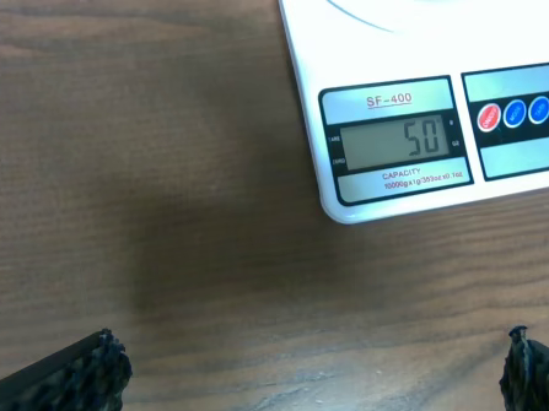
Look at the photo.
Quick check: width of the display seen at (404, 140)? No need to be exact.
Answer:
20 millimeters
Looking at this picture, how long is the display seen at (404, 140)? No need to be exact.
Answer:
51 millimeters
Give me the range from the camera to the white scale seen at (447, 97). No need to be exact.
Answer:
194 millimeters
